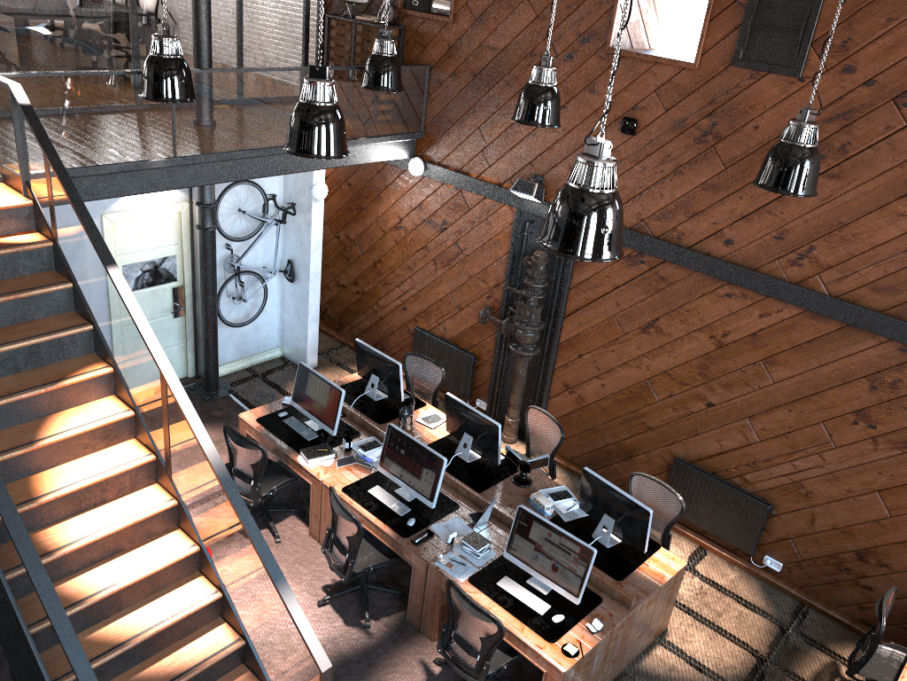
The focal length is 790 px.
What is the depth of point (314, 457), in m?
7.304
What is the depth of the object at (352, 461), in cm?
731.3
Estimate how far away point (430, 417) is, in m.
8.142
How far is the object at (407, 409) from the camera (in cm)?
798.4
